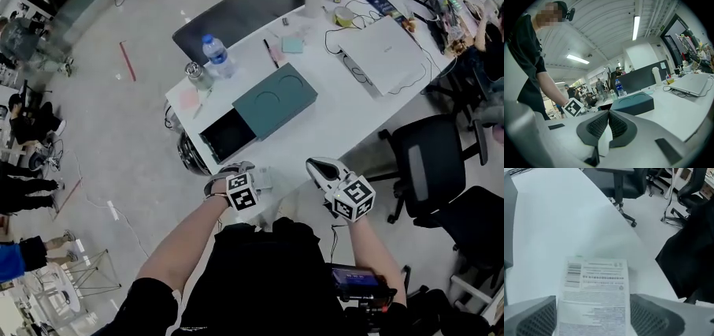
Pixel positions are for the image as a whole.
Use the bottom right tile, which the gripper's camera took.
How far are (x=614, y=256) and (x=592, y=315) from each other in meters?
0.078

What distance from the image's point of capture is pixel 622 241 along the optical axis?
0.153 meters

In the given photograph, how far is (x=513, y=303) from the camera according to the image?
87 millimetres

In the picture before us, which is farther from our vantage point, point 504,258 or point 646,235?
point 646,235

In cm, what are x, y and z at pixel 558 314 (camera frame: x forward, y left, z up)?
(8.3, 4.8, -6.3)

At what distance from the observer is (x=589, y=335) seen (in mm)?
80

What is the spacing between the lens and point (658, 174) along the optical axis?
1.341 metres

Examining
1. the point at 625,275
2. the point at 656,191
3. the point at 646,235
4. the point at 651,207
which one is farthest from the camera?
the point at 656,191

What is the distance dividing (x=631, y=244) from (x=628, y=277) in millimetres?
51

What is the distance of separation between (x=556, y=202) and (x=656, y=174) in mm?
1922

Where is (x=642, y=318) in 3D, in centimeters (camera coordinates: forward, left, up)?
(7.4, -2.9, -5.5)

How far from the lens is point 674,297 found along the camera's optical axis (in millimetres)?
124

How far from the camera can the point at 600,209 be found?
18.1cm

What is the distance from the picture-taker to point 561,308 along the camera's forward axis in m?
0.085

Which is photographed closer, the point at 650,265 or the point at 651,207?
the point at 650,265

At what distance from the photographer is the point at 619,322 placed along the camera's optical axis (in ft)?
0.277

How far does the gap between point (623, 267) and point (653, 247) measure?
1.119 metres
